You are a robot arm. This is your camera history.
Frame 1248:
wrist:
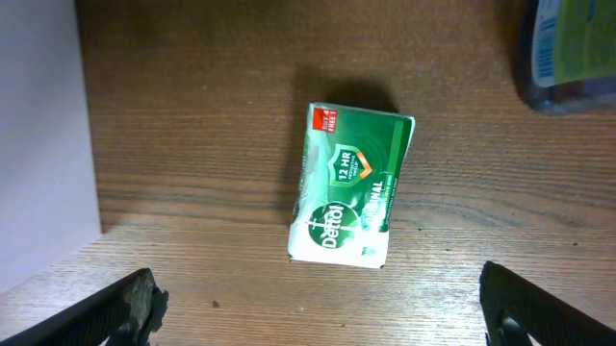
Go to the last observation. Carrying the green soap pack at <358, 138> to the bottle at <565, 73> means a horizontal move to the right in the frame.
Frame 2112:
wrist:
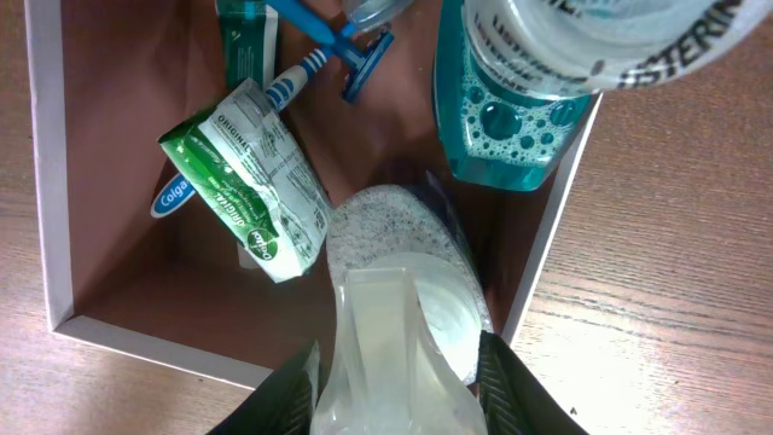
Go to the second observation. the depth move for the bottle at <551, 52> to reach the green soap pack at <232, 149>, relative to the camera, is farther
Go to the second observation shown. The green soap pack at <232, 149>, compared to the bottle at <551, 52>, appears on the left side in the image.
